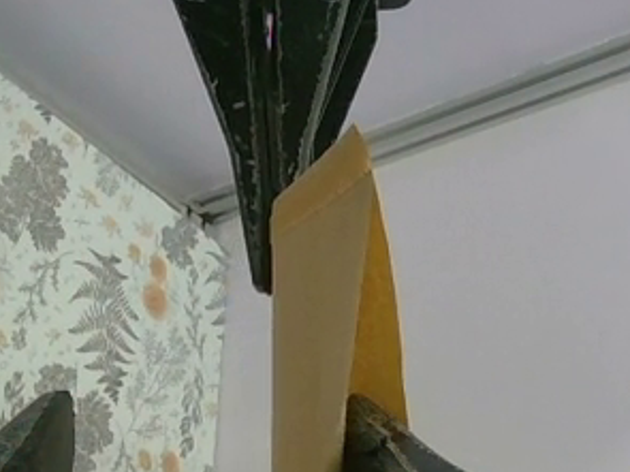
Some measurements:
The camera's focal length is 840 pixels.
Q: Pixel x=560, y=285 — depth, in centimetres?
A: 79.8 cm.
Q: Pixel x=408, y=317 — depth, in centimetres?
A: 86.3 cm.
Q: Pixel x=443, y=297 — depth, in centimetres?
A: 85.3 cm.
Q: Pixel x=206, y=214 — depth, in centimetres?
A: 105.0 cm.
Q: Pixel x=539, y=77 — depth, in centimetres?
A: 88.7 cm.
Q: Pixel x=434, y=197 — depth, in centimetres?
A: 91.5 cm.
